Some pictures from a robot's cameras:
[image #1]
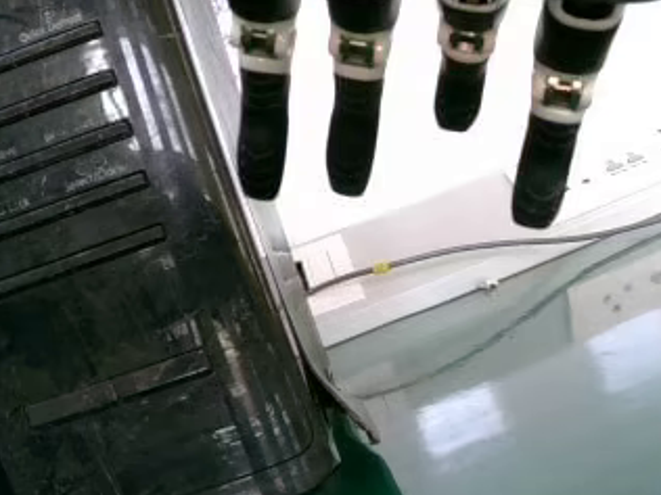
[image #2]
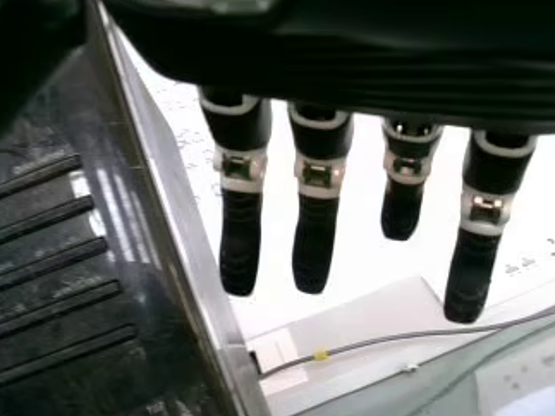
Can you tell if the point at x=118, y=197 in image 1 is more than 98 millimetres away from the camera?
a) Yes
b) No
a)

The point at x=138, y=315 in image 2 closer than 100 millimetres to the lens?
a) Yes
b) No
b)

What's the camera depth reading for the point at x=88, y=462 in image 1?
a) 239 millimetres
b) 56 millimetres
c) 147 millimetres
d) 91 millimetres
a)

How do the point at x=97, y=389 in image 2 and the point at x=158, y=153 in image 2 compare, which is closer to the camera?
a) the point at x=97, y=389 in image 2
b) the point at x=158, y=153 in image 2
a)

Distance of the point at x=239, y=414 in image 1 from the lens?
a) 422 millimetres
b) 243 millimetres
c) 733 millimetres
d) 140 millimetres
b)

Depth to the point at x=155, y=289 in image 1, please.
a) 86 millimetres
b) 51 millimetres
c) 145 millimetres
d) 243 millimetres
d)

